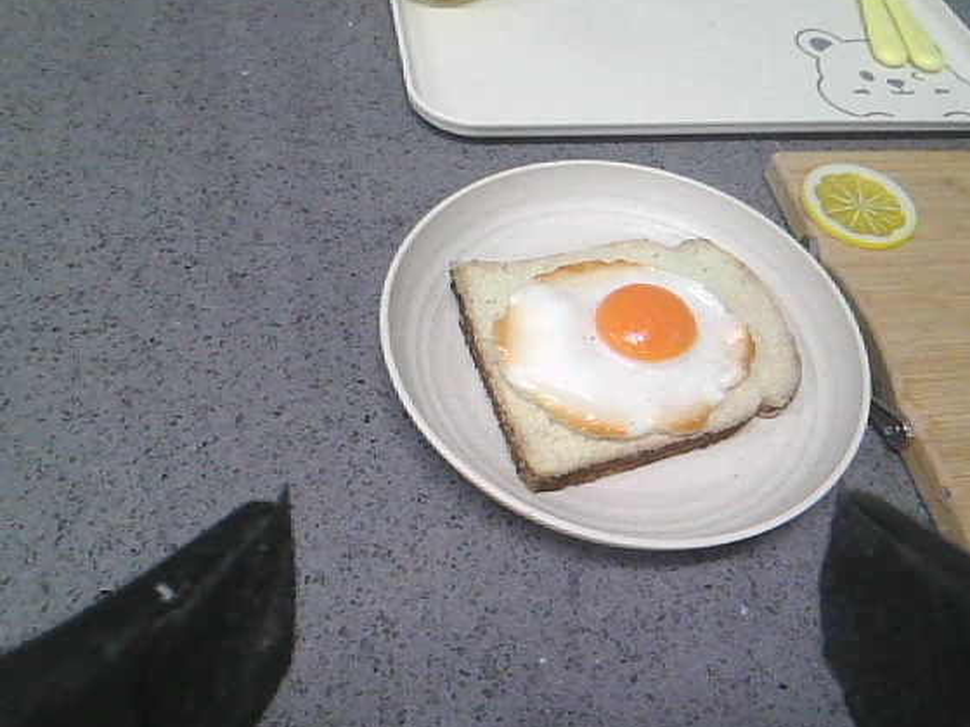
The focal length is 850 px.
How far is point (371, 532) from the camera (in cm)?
29.7
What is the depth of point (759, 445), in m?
0.342
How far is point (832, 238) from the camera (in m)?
0.411
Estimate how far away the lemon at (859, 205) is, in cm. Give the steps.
Real size ≈ 5.9 cm
Edge pixels: (805, 183), (915, 229)
Apparent size = √((915 - 805)² + (229 - 183)²) = 119 px
Depth = focal length · real size / apparent size = 850 · 5.9 / 119 = 42.1 cm
